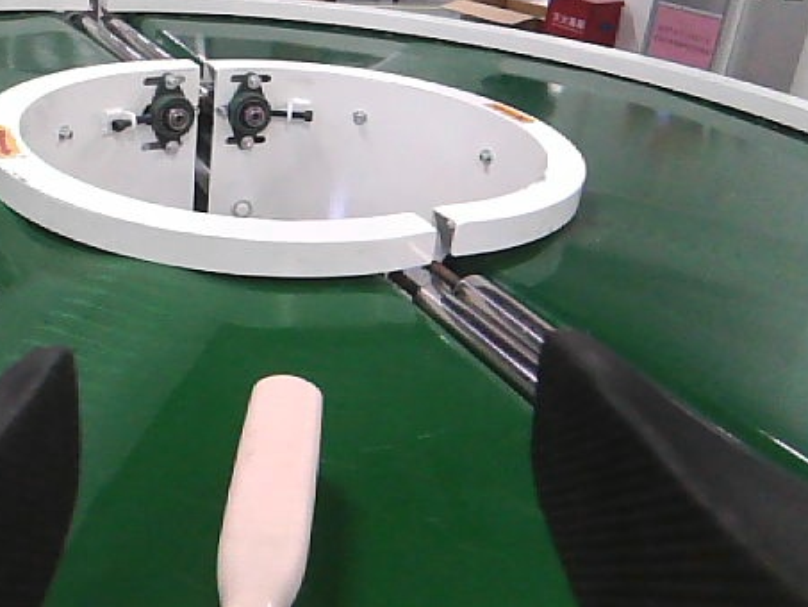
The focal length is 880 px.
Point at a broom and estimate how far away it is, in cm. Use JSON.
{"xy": [270, 498], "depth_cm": 38.5}
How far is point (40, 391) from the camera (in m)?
0.11
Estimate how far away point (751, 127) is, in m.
1.29
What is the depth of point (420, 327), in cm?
65.5
